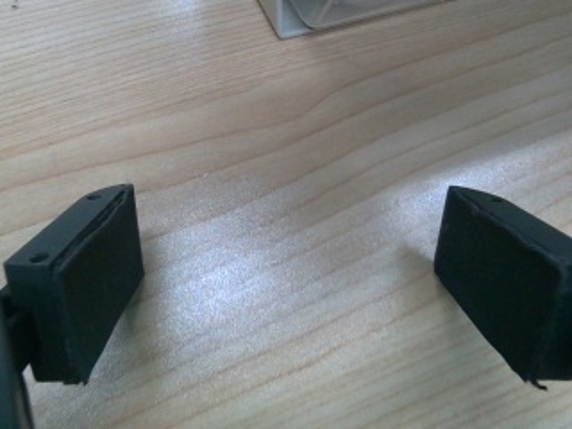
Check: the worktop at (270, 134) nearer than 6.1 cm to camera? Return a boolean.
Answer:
false
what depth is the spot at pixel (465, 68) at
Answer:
about 14.1 cm
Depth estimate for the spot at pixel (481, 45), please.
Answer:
about 14.7 cm
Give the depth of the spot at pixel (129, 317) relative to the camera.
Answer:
about 9.7 cm
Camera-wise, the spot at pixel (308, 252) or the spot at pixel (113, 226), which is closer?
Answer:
the spot at pixel (113, 226)
